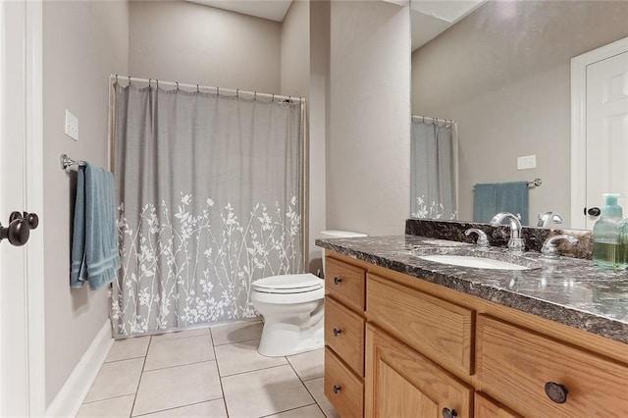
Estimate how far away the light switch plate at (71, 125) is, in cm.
143.7
